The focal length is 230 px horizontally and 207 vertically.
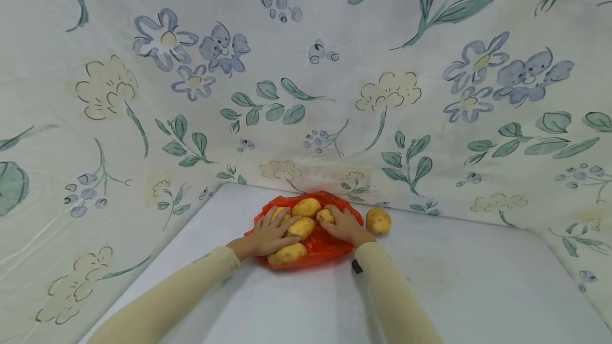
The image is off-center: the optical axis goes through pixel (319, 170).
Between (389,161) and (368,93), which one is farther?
(389,161)

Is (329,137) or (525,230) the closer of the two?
(329,137)

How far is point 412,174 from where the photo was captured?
616 mm

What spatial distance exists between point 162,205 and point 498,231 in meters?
0.915

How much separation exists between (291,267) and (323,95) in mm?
450

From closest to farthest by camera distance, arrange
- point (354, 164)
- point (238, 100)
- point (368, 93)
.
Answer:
point (368, 93)
point (238, 100)
point (354, 164)

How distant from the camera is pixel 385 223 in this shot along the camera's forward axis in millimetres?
627

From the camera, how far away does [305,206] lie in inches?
25.13

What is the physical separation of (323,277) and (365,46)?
0.556m

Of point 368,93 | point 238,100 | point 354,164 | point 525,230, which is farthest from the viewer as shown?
point 525,230

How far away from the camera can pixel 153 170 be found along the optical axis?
1.672 ft

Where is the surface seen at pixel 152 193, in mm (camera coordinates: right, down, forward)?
(-375, 57, 520)

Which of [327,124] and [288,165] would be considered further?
[288,165]

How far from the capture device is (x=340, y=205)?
69.3 centimetres

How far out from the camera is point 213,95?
55.4 cm

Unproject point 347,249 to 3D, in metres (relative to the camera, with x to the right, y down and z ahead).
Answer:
(0.070, 0.219, 0.579)

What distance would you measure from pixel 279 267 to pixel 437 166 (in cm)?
46.9

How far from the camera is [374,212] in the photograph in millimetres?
649

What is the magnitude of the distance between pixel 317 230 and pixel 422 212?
34.4 centimetres

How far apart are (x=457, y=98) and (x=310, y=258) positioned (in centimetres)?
50.0

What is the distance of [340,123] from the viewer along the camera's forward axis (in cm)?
56.1

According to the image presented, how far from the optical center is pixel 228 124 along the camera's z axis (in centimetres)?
61.4

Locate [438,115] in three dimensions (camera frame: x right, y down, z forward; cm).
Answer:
(26.0, -13.4, 50.7)
